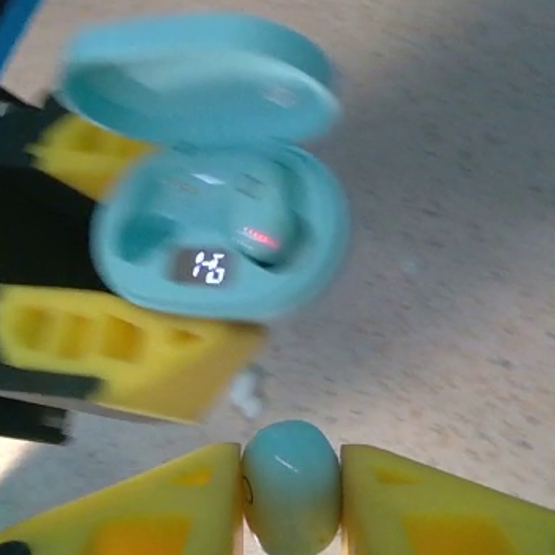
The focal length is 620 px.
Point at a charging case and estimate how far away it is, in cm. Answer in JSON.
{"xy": [220, 89], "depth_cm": 13.2}
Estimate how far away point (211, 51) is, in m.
0.114
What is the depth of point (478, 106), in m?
0.354
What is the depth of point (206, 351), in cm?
13.8
